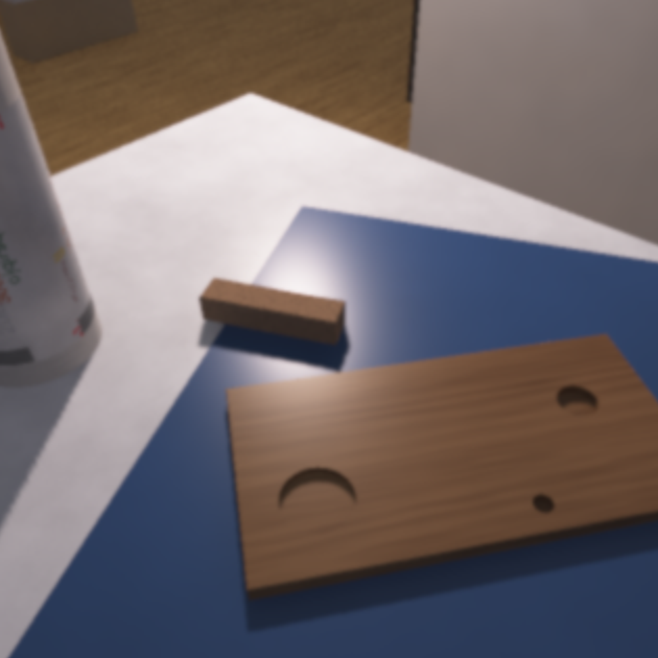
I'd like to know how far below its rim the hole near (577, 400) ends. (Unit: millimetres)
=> 5
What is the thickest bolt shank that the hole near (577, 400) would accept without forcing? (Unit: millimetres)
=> 20
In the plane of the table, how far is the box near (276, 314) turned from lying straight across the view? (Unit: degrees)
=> 17
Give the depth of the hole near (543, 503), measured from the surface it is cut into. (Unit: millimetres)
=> 5
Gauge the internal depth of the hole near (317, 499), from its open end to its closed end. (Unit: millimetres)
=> 4
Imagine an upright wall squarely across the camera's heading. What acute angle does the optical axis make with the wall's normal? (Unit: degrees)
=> 41
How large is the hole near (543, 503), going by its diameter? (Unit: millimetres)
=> 9
